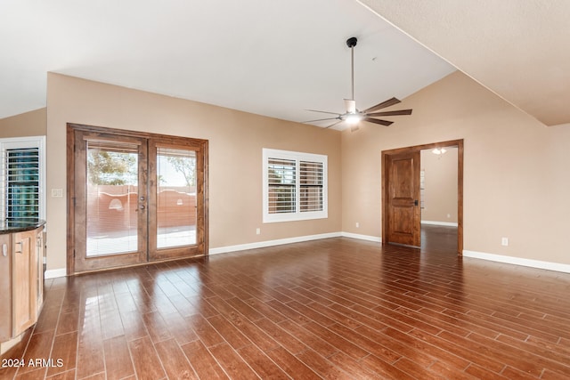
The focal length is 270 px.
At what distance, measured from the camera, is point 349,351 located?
6.73 ft

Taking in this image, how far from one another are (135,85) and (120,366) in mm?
4068

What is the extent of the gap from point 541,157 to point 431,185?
5.85 meters

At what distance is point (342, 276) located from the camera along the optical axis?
155 inches

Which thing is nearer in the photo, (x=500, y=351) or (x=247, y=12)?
(x=500, y=351)

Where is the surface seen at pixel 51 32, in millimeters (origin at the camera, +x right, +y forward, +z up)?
(-2626, 3025, 1770)

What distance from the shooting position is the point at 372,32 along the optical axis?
366cm

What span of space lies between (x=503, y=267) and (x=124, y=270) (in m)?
6.06

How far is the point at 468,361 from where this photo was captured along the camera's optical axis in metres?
1.92

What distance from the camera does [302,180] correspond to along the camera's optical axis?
266 inches

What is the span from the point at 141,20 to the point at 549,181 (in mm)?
6147

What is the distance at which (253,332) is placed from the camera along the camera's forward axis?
236 cm

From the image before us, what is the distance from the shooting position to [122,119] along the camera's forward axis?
4.38 meters

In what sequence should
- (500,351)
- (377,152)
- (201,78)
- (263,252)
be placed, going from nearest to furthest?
1. (500,351)
2. (201,78)
3. (263,252)
4. (377,152)

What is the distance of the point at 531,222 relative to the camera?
439 cm

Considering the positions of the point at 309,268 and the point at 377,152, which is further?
the point at 377,152

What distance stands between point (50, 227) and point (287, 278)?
348 centimetres

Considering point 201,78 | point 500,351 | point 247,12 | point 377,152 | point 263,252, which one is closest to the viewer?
point 500,351

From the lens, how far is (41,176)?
4.77 metres

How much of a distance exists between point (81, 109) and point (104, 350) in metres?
3.56

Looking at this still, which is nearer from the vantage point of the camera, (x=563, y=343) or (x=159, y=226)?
(x=563, y=343)

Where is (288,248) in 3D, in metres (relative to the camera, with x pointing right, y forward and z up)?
(0.07, 5.86, -1.28)

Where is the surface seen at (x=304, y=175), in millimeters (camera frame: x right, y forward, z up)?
(483, 6801, 360)
